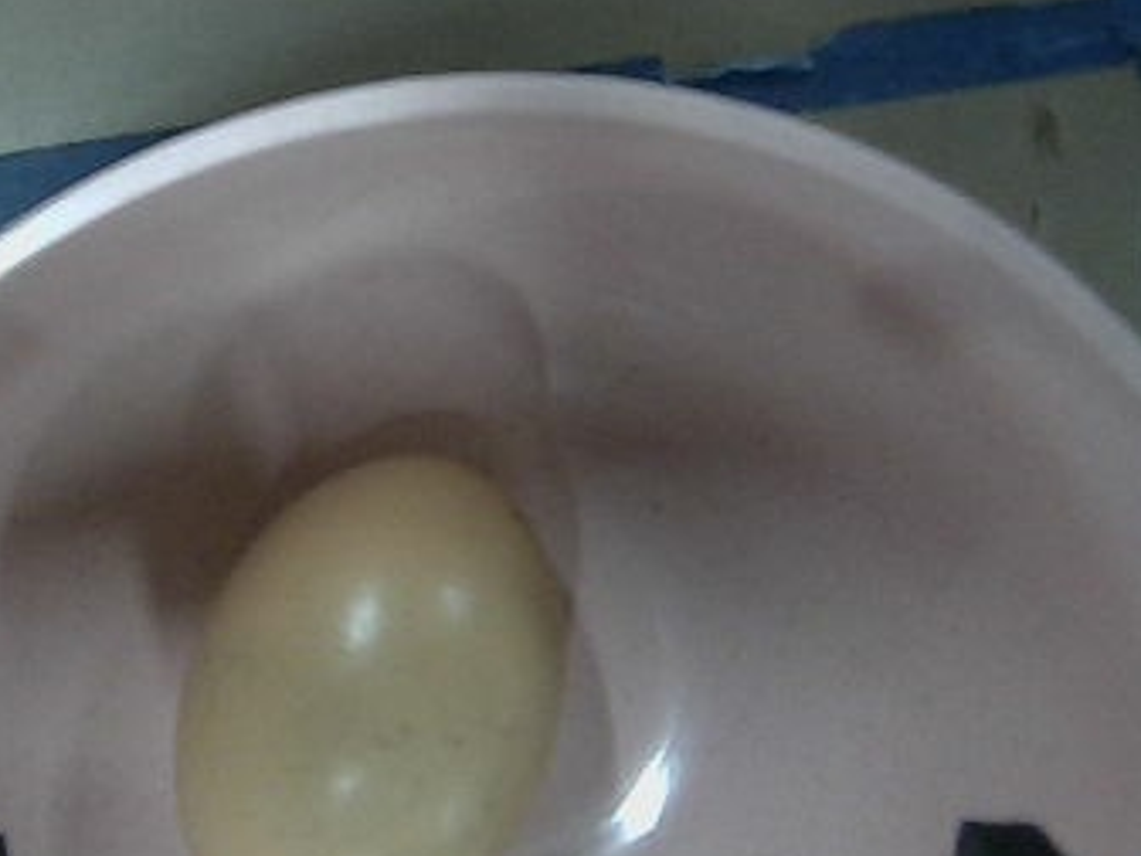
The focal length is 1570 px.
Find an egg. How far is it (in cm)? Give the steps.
Location: (375, 687)
Edge pixels: (201, 649), (544, 769)
Size in the image = √((544 − 201)² + (769 − 649)²) = 363 px
Real size ≈ 4.2 cm
Depth = focal length × real size / size in the image = 1570 × 4.2 / 363 = 18.2 cm
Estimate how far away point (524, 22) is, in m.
0.195
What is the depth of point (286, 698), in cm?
17.8
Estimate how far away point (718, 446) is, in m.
0.190
